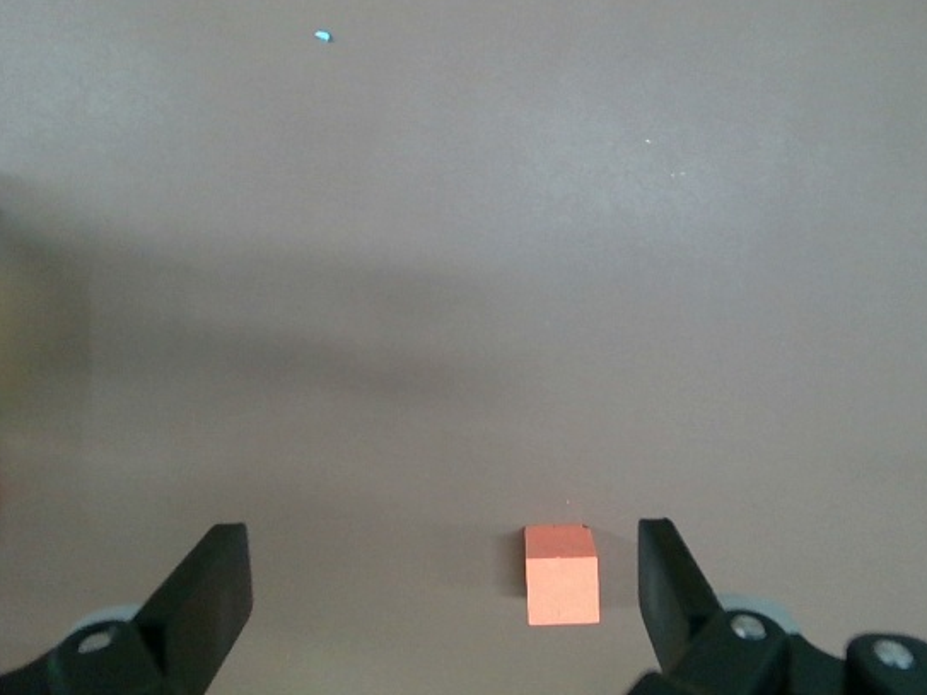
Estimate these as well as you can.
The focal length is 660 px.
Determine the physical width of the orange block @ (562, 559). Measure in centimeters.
about 6.0 cm
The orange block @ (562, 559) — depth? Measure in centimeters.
about 55.1 cm
